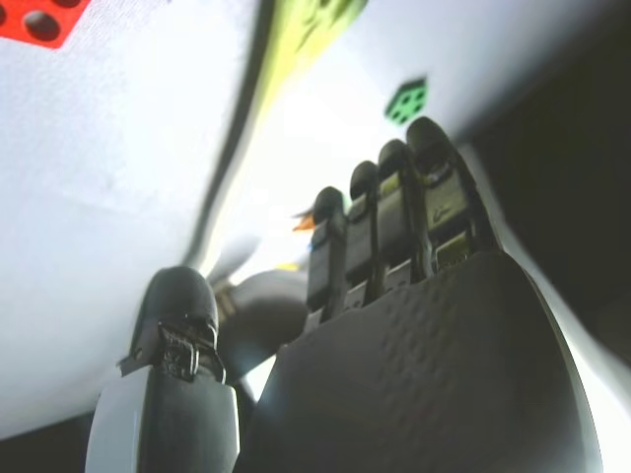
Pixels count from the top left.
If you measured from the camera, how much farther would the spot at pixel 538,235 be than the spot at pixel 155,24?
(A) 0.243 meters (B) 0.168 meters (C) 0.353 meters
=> C
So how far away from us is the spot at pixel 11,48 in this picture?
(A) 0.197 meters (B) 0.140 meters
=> B
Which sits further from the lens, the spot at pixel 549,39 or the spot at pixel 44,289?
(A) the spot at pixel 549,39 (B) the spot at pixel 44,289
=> A
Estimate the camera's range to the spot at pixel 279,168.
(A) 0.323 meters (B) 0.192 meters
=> A
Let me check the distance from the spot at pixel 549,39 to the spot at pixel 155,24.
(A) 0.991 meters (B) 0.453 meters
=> B
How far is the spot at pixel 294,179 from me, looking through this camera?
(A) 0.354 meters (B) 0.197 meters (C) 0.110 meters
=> A
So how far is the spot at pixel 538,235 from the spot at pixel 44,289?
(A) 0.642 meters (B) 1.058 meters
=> A
